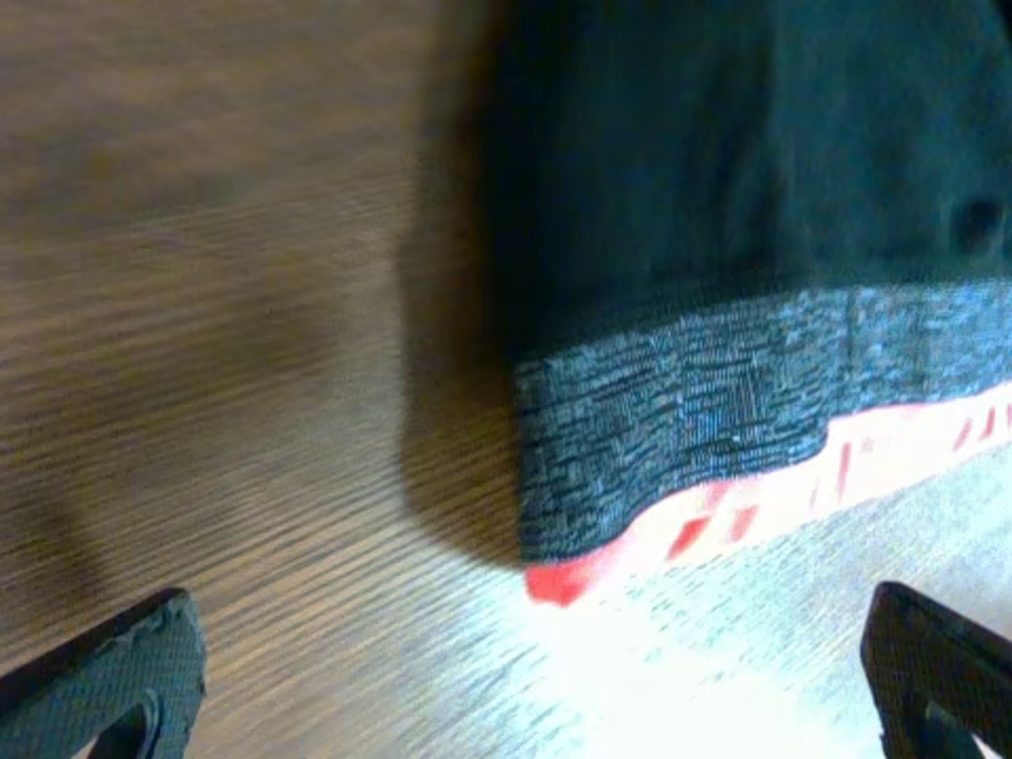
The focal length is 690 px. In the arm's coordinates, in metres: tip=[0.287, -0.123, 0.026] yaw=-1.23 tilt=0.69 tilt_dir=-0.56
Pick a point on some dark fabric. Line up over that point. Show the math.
Dark fabric: pixel (762, 150)
Spot straight below the gripper: (411, 544)
Error right in the picture ~ 0.072 m
Error up in the picture ~ 0.081 m
Picture right, in the arm's axes = (cos(yaw), sin(yaw)) = (cos(-1.23), sin(-1.23)) = (0.334, -0.942)
Picture up, in the arm's axes = (-sin(yaw), cos(yaw)) = (0.942, 0.334)
Move = error right * picture right + error up * picture up = 0.072 * (0.334, -0.942) + 0.081 * (0.942, 0.334) = (0.100, -0.041) m
Goal = tip + move = (0.287, -0.123) + (0.100, -0.041) = (0.387, -0.164) m
Distance to move = sqrt(0.100**2 + (-0.041)**2) = 0.108 m
Already lined up (within 0.02 m)? 0.108 >= 0.02, so no
